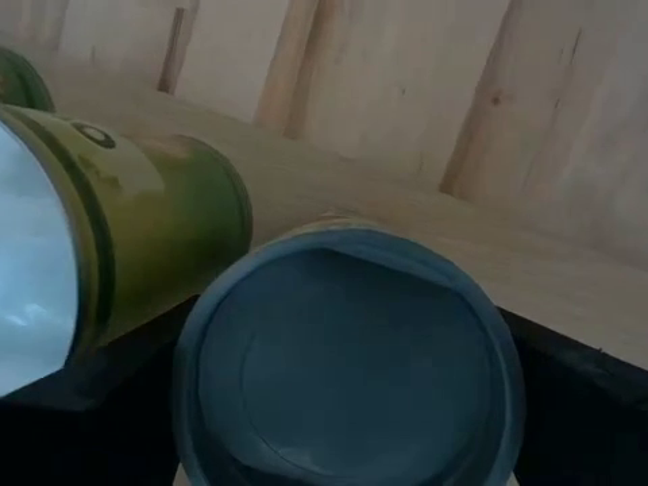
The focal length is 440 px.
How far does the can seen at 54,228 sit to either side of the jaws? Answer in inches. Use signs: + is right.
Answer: -2.2
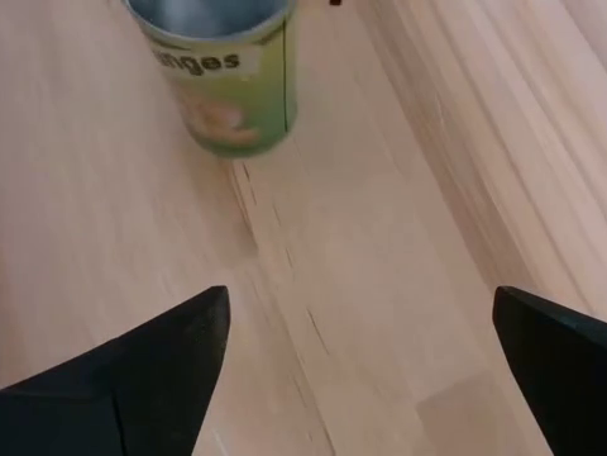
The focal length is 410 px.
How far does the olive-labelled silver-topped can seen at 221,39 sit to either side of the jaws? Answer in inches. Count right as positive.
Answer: -1.9
